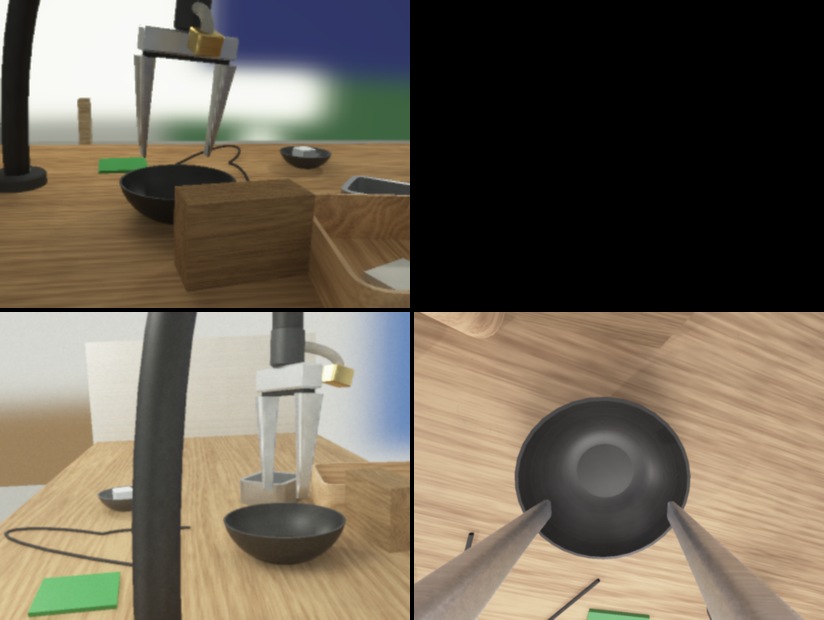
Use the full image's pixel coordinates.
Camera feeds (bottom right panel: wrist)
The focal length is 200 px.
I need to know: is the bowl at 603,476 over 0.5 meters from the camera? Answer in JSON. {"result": false}
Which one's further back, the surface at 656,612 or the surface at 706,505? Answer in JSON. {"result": "surface at 656,612"}
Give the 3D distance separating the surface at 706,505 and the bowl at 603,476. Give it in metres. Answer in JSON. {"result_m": 0.135}
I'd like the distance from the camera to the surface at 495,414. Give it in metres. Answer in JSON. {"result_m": 0.202}
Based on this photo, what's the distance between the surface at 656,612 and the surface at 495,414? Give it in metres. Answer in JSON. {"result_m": 0.342}
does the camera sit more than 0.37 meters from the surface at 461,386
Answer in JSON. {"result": false}
